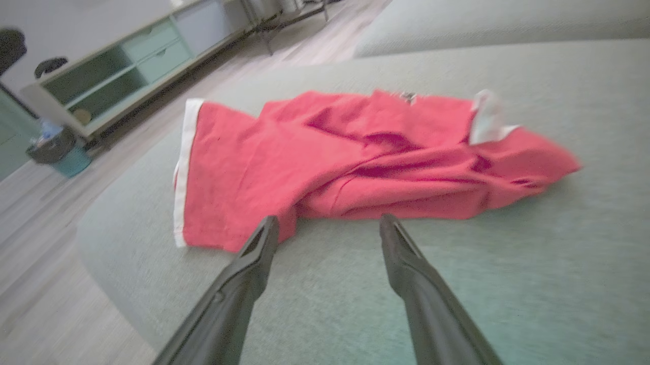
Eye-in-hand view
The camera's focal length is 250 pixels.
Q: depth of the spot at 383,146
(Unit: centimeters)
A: 18.0 cm
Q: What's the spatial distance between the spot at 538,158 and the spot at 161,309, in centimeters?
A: 30.8 cm
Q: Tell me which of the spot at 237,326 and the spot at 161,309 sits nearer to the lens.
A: the spot at 237,326
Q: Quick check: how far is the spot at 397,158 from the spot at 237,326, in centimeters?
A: 14.2 cm
